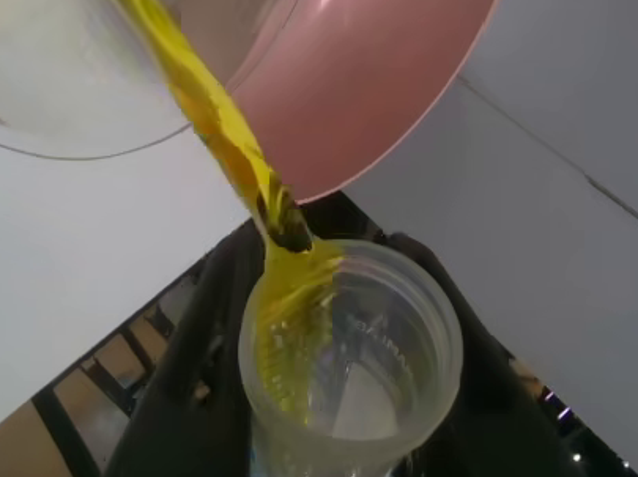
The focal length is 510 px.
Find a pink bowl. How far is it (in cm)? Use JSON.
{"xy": [347, 82], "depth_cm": 27.3}
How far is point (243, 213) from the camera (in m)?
0.38
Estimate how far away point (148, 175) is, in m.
0.28
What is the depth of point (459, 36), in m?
0.25
